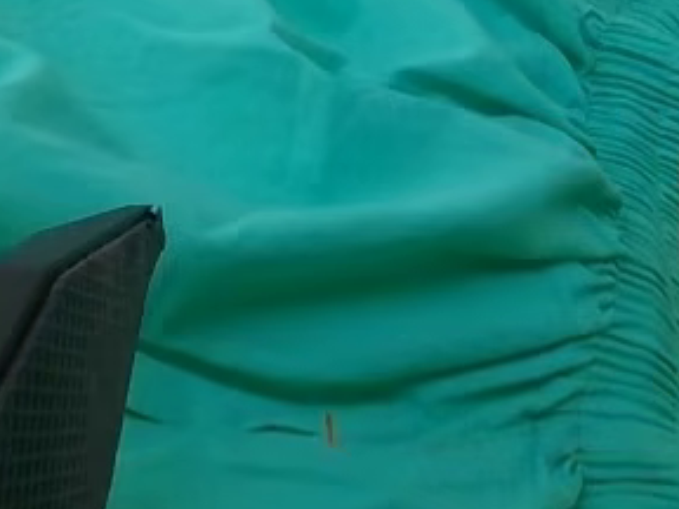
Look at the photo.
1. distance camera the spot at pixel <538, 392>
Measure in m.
0.172 metres
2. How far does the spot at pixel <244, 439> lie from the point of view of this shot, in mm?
158 millimetres
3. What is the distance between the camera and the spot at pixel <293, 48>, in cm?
21.5 centimetres
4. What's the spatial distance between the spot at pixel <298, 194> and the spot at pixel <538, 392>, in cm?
6.1 centimetres
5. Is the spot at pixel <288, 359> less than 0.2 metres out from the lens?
yes
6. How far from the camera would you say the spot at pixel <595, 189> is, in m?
0.199 metres
